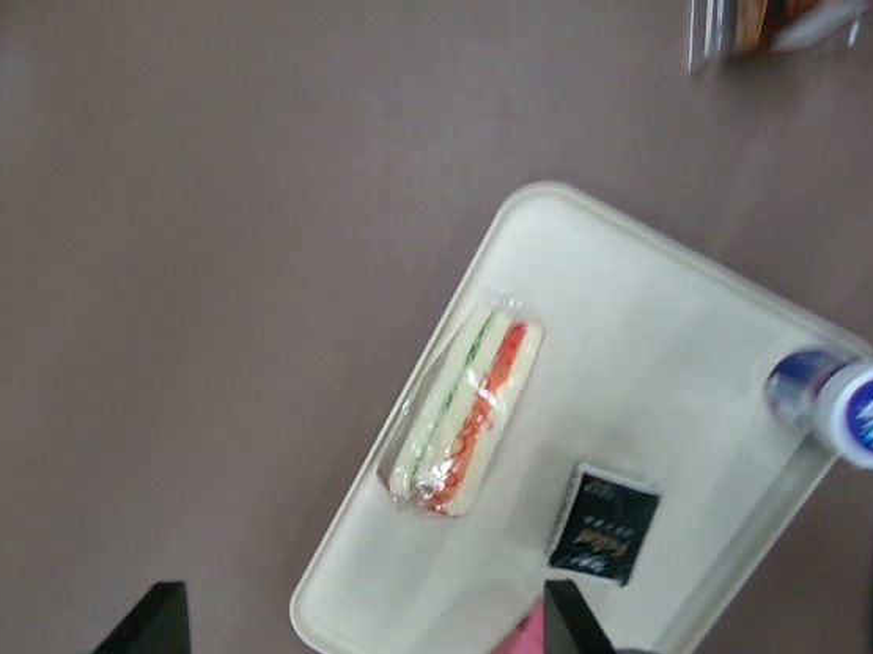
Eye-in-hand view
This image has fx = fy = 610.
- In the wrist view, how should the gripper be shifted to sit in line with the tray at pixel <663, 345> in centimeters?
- Right by 17.3 cm, up by 4.4 cm.
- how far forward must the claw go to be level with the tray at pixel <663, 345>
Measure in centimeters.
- 24.6 cm.
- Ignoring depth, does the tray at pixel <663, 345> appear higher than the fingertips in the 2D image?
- Yes.
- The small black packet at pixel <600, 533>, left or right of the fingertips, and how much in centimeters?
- Right by 13.2 cm.
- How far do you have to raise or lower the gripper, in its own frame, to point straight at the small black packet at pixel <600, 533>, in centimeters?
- Down by 7.8 cm.
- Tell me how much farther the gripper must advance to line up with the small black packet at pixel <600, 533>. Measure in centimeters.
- 23.0 cm.
